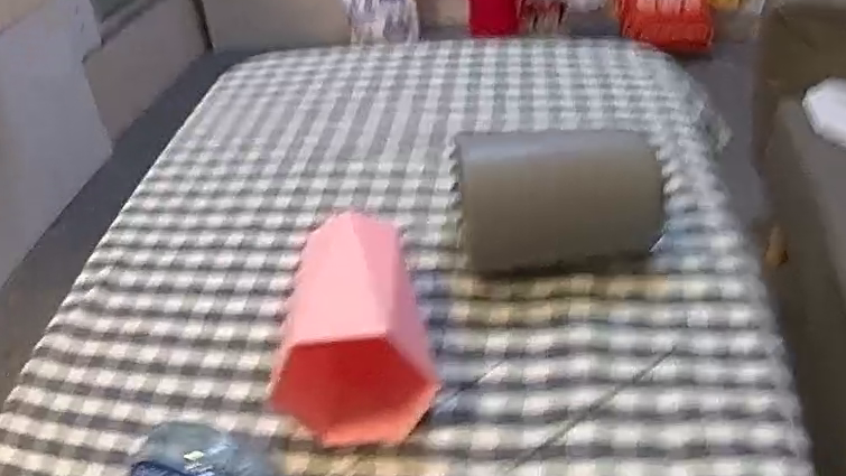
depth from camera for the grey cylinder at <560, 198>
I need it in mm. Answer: It's roughly 319 millimetres from the lens.
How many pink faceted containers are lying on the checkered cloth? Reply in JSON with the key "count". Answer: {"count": 1}
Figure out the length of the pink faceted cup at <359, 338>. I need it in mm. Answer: Best guess, 105 millimetres.
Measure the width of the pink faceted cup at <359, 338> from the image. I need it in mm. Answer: It measures about 58 millimetres.
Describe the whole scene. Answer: A surface covered by a black and white checkered cloth holds a few objects, including a pink open-ended faceted container and a grey cylinder, both on their sides. Part of a clear bluish object shows at the bottom edge, and some colourful items, red and orange among them, sit beyond the far end. The picture is somewhat blurry.
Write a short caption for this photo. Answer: Objects lying on a checkered cloth
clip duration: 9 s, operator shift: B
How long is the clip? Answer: The clip is 9 seconds long.
